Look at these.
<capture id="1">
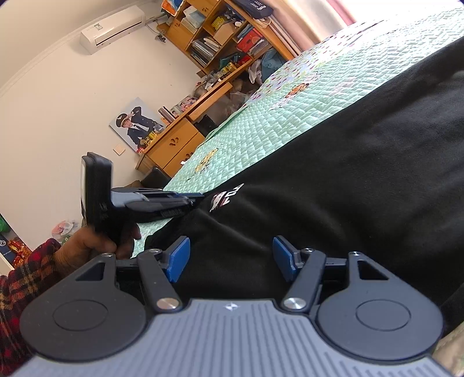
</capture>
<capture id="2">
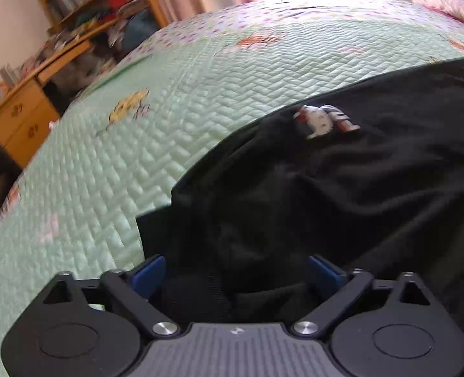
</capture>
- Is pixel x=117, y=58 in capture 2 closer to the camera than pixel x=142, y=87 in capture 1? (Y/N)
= Y.
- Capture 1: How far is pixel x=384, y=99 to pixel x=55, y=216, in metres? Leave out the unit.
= 2.06
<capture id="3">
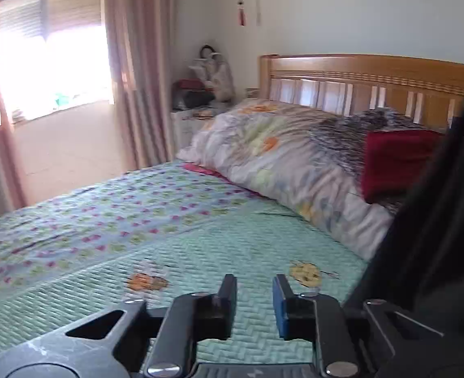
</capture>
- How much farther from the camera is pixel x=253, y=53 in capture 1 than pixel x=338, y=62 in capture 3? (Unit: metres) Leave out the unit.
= 0.61
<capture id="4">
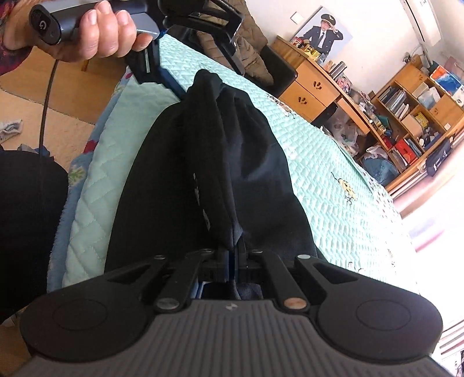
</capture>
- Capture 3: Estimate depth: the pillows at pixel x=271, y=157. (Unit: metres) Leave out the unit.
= 1.05
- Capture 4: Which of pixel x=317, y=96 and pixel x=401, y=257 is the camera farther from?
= pixel x=317, y=96
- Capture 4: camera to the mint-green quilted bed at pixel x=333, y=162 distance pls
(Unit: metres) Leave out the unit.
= 0.67
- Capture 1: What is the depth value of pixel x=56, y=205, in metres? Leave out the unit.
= 1.38
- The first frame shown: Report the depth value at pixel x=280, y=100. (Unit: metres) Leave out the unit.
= 0.52
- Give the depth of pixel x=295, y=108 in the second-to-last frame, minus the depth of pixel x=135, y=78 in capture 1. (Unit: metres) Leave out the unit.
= -0.50
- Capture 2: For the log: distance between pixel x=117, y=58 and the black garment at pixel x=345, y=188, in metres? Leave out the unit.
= 2.16
